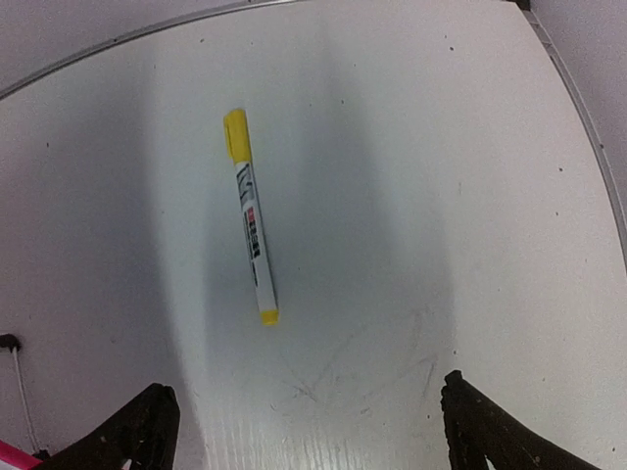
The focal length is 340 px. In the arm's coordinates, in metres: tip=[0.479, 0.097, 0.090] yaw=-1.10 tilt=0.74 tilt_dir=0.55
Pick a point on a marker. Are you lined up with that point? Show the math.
Marker: at (251, 220)
Going straight down, the gripper lands at: (321, 370)
Offset right in the picture ~ -0.040 m
Offset up in the picture ~ 0.089 m
Picture right, in the arm's axes = (cos(yaw), sin(yaw)) = (cos(-1.10), sin(-1.10)) = (0.454, -0.891)
Picture up, in the arm's axes = (-sin(yaw), cos(yaw)) = (0.891, 0.454)
Move = offset right * picture right + offset up * picture up = -0.040 * (0.454, -0.891) + 0.089 * (0.891, 0.454) = (0.061, 0.076) m
Goal = tip + move = (0.479, 0.097) + (0.061, 0.076) = (0.540, 0.173) m
Length of the move = sqrt(0.061**2 + 0.076**2) = 0.097 m
Lined up (within 0.02 m)? 0.097 >= 0.02, so no
